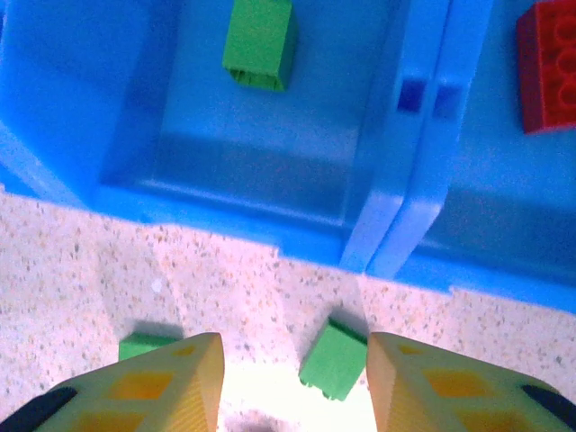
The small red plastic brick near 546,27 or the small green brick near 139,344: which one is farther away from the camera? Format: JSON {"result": "small green brick"}
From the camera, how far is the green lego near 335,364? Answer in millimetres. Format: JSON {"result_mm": 209}
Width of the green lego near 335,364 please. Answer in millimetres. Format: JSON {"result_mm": 32}
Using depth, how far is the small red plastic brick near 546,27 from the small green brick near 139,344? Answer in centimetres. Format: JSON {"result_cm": 29.5}
